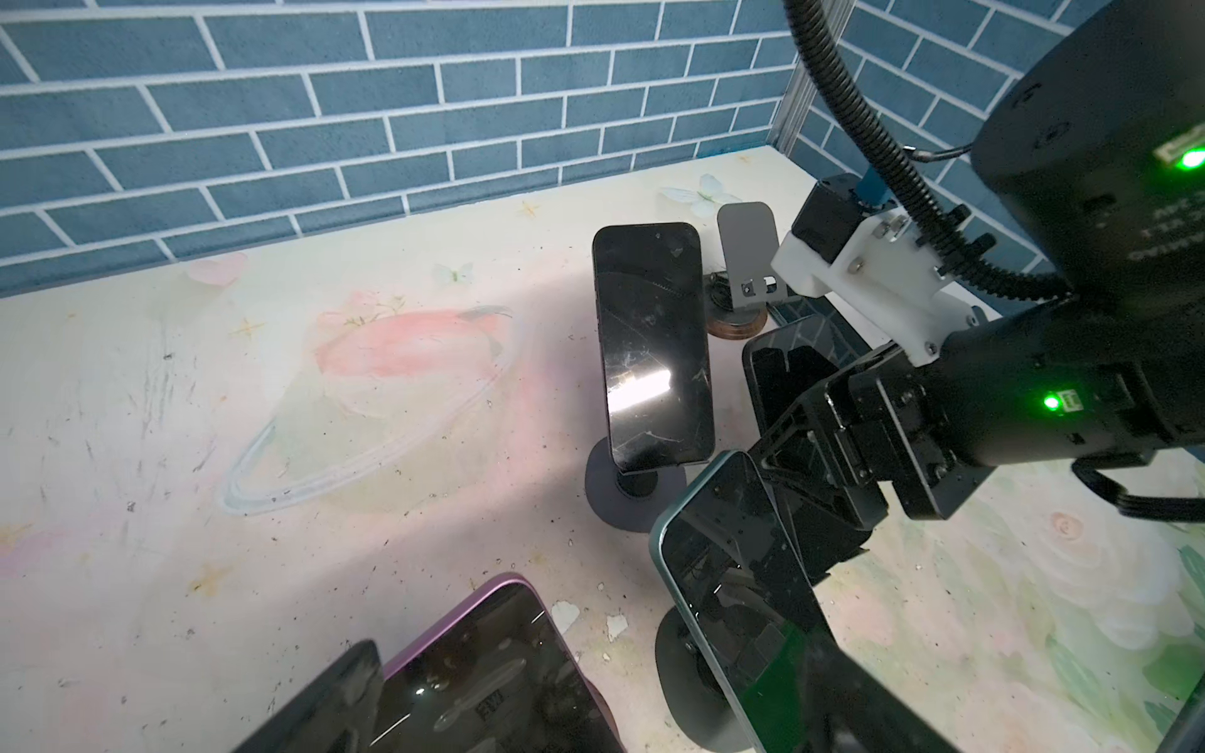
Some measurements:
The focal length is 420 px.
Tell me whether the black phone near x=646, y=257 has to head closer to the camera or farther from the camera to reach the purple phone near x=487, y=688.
Closer.
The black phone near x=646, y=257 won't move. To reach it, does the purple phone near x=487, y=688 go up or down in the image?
Up.
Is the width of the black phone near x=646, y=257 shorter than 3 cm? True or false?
False.
